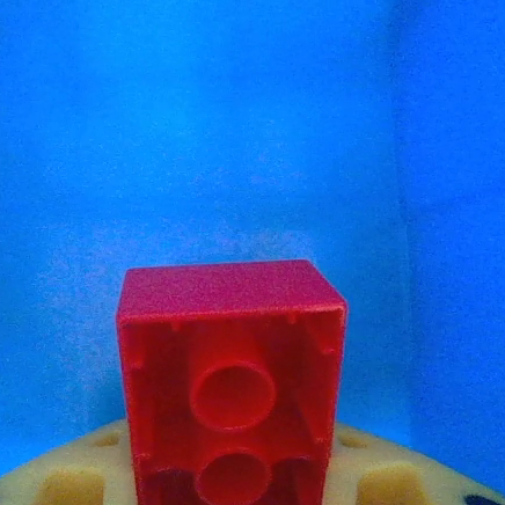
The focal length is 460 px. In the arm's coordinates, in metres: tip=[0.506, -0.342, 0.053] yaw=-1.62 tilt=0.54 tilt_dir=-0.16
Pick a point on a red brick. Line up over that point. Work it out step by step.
Red brick: pixel (232, 395)
Where the gripper would land: (226, 449)
Error right in the image ≈ -0.002 m
Error up in the image ≈ 0.016 m
Image right, in the arm's axes = (cos(yaw), sin(yaw)) = (cos(-1.62), sin(-1.62)) = (-0.049, -0.999)
Image up, in the arm's axes = (-sin(yaw), cos(yaw)) = (0.999, -0.049)
Move = error right × image right + error up × image up = -0.002 × (-0.049, -0.999) + 0.016 × (0.999, -0.049) = (0.016, 0.001) m
New position = tip + move = (0.506, -0.342) + (0.016, 0.001) = (0.522, -0.341) m
Distance to move = √(0.016² + 0.001²) = 0.016 m
Lined up before the move (within 0.02 m)? 0.016 < 0.02, so yes
